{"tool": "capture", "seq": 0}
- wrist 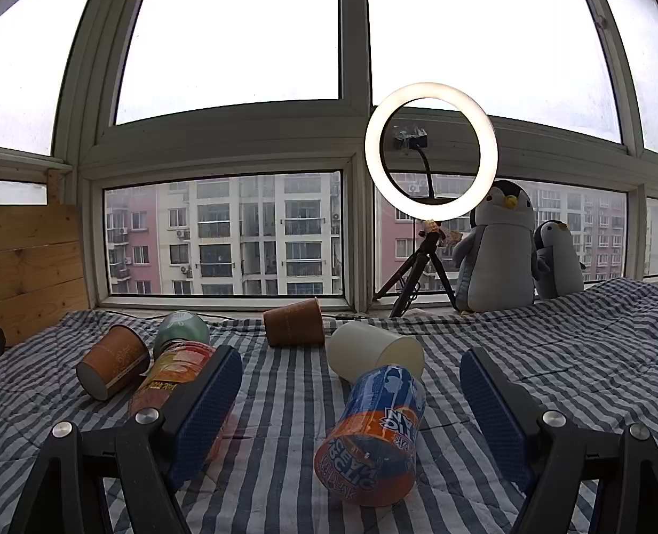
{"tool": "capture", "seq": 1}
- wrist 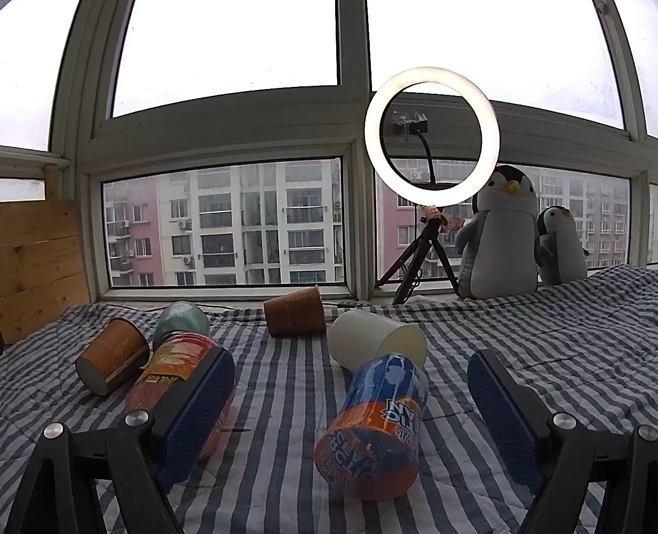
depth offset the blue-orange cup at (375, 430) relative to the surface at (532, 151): -48 centimetres
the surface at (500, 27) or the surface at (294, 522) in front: the surface at (294, 522)
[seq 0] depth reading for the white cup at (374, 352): 32 centimetres
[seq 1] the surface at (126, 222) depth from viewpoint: 74 centimetres
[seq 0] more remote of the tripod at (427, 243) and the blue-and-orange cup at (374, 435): the tripod
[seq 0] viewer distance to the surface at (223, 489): 20 centimetres
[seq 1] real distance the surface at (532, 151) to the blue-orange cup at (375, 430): 77 centimetres
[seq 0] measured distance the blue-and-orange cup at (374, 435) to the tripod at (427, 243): 49 centimetres
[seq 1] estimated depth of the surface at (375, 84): 66 centimetres
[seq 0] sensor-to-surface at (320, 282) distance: 77 centimetres
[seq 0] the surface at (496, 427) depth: 7 centimetres
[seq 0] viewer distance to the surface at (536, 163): 67 centimetres
